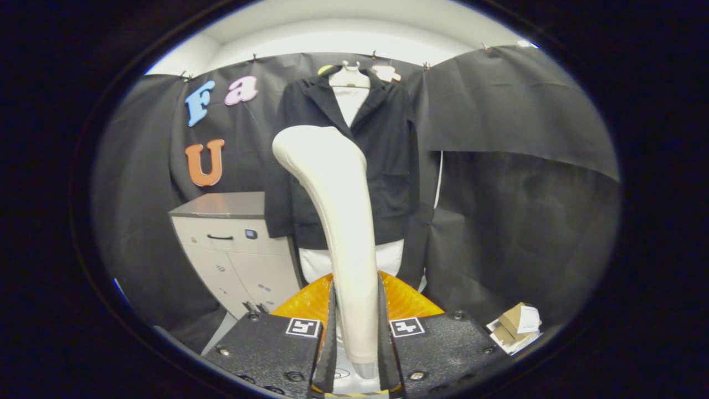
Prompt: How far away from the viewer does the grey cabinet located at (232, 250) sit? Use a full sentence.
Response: In camera coordinates, the grey cabinet located at (232, 250) has a depth of 47.2 centimeters.

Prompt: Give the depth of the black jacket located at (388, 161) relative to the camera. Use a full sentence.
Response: The photo places the black jacket located at (388, 161) at a depth of 49.9 centimeters.

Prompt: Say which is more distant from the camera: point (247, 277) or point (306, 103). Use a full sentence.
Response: Of point (247, 277) and point (306, 103), the more distant from the viewpoint is point (247, 277).

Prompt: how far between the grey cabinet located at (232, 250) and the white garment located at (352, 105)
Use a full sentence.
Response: The actual distance between the grey cabinet located at (232, 250) and the white garment located at (352, 105) is close to 66.2 centimeters.

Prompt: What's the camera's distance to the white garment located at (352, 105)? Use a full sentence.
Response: The photo places the white garment located at (352, 105) at a depth of 46.0 centimeters.

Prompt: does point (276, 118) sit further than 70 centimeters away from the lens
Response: no

